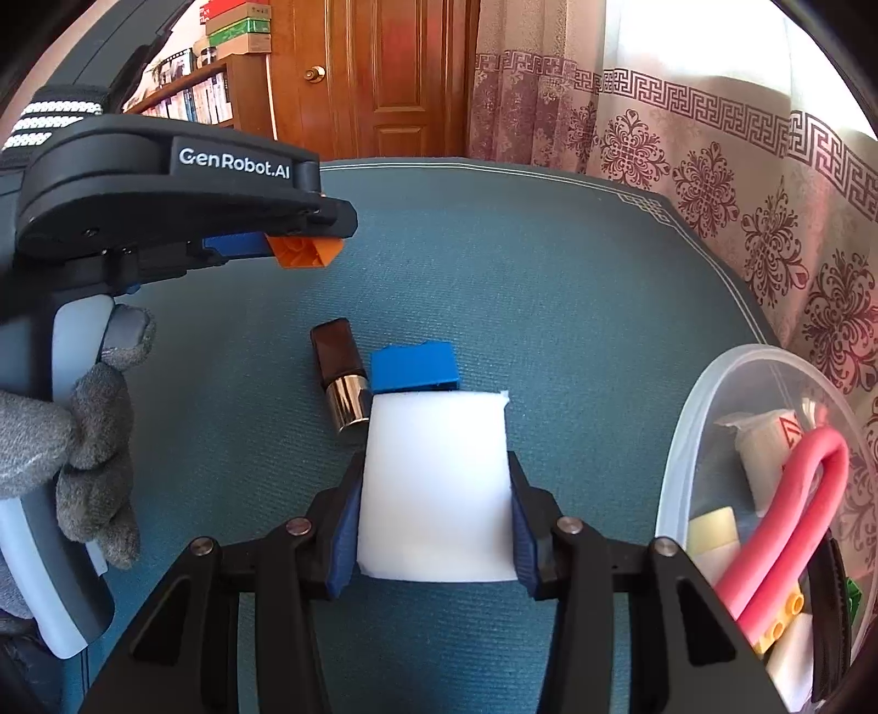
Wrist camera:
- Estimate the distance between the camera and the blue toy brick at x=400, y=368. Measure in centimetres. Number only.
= 11.9
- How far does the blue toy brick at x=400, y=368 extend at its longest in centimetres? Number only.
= 3.1
